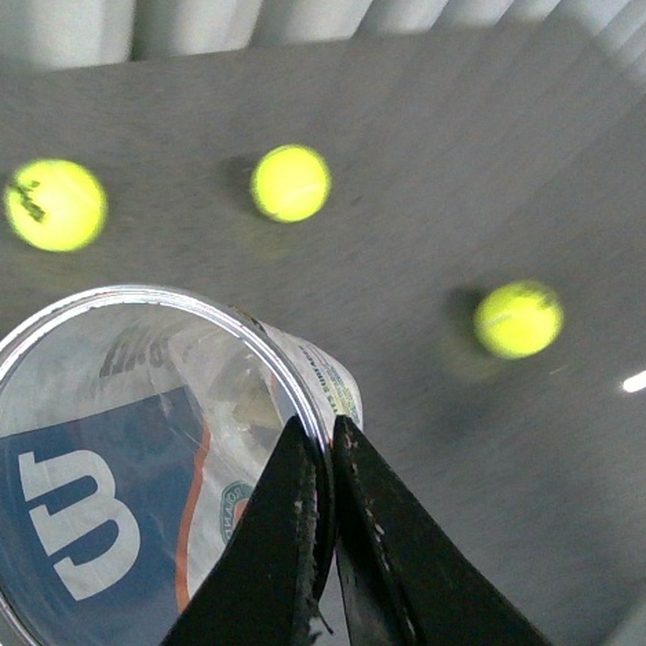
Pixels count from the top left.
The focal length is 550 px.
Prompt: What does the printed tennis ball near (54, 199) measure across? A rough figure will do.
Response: Roughly 7 centimeters.

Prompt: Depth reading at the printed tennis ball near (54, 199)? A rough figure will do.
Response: Roughly 39 centimeters.

